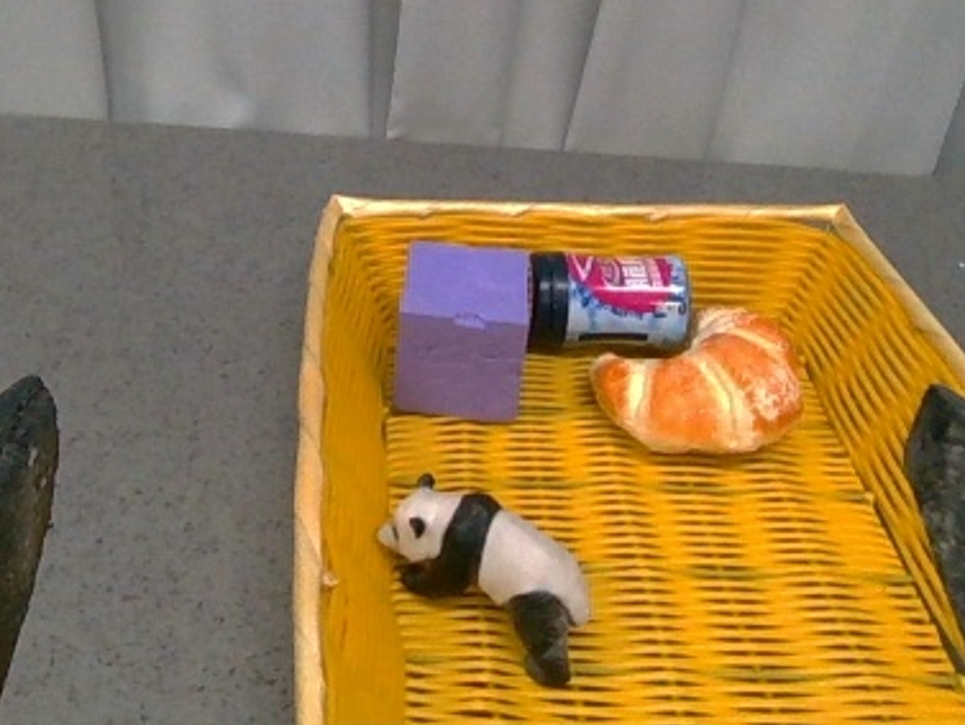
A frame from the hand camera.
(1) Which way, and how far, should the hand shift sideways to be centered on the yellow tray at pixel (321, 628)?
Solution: Left 2.8 cm.
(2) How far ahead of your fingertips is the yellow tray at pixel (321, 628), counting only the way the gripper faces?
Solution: 13.6 cm.
